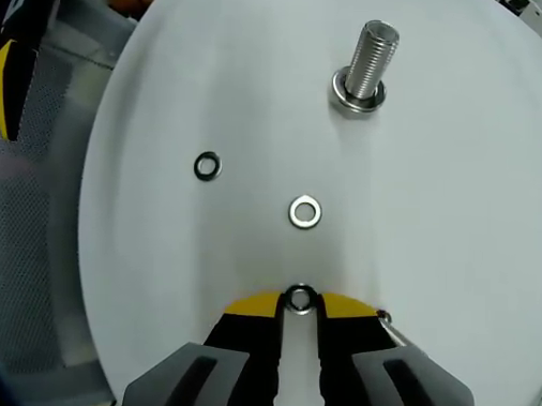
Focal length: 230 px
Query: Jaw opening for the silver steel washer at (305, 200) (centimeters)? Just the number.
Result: 1.8
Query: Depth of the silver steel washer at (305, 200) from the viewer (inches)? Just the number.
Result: 5.2
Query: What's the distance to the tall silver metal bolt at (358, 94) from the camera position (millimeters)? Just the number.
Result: 124
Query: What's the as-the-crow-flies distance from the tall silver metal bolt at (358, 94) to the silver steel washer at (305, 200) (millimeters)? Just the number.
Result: 72
